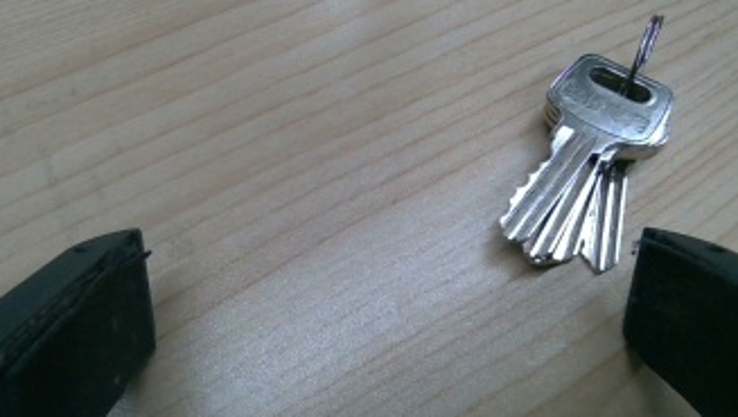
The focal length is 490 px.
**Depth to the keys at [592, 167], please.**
around 10.8 cm

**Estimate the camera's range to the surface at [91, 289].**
around 6.4 cm

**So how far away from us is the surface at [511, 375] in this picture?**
around 9.2 cm

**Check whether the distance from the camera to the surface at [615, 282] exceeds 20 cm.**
no

